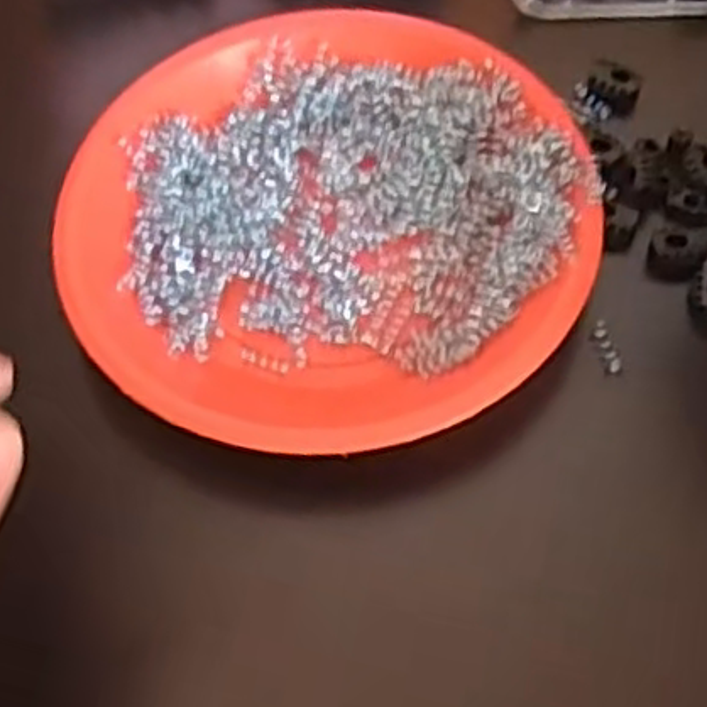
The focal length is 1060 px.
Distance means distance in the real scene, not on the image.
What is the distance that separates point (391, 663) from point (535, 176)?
0.18 m

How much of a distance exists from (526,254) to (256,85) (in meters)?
0.14

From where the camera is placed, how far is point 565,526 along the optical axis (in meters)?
0.40

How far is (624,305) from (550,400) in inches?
1.84

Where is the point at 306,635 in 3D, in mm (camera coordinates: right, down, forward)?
(-17, 104, 396)

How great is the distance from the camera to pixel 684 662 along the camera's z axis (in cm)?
38.2

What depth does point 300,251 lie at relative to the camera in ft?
1.32

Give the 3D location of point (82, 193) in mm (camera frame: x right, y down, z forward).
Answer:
(-103, -61, 403)

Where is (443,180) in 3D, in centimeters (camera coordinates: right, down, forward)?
(3.5, -6.7, 40.9)

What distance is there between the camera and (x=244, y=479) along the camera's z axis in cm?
41.5

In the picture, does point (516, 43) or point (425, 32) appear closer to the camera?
point (425, 32)

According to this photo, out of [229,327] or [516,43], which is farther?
[516,43]

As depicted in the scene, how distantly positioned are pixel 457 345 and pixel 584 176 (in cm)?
7.9

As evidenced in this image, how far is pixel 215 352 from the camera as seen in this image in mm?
385

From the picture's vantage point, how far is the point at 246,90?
433 mm

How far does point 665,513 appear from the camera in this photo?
15.55 inches

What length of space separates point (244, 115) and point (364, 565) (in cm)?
18.5

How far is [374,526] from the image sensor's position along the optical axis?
40.8 cm

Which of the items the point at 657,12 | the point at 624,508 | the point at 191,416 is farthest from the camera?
the point at 657,12

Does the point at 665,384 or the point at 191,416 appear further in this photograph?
the point at 665,384

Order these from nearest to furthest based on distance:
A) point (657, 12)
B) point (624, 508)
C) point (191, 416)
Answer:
point (191, 416) < point (624, 508) < point (657, 12)

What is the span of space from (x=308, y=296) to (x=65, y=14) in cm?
21.8

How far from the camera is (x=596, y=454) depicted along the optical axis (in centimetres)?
40.1
